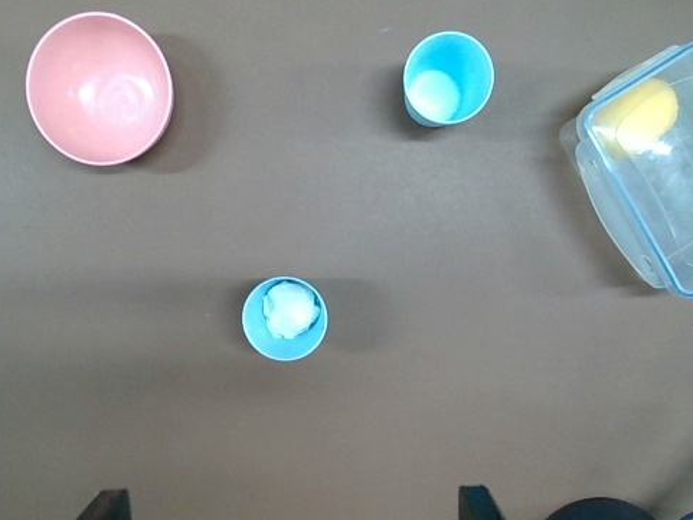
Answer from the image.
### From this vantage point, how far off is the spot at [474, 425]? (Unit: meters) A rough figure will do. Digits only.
0.59

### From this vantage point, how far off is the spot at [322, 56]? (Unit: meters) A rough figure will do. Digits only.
0.56

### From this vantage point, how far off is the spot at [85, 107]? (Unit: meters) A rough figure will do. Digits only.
0.54

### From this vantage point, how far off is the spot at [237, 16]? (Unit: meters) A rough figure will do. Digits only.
0.55

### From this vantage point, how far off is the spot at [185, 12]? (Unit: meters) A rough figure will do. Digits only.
0.55

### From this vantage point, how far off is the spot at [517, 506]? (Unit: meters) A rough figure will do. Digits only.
0.59

